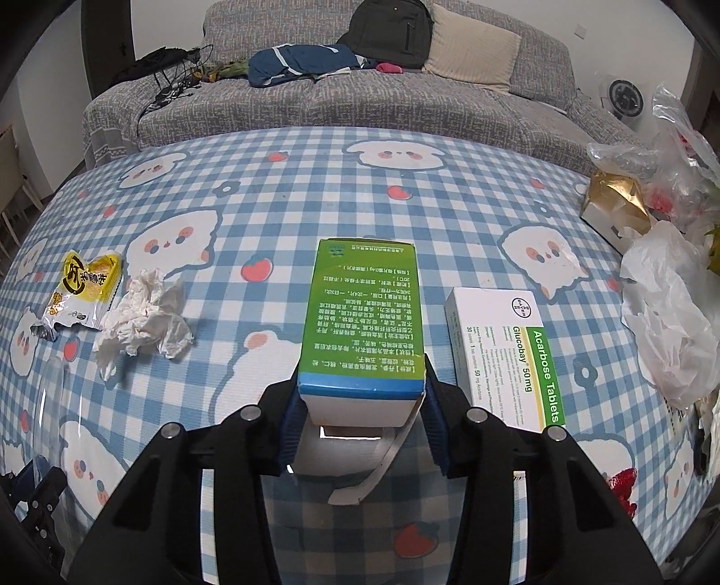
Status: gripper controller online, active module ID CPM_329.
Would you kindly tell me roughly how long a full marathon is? About 42 kilometres
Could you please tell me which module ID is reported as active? CPM_329
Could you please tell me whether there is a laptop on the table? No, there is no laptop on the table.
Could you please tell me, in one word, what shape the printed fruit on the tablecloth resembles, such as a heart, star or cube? Heart
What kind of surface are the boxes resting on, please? A table with a checked cloth
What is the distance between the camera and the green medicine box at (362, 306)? 11.1 centimeters
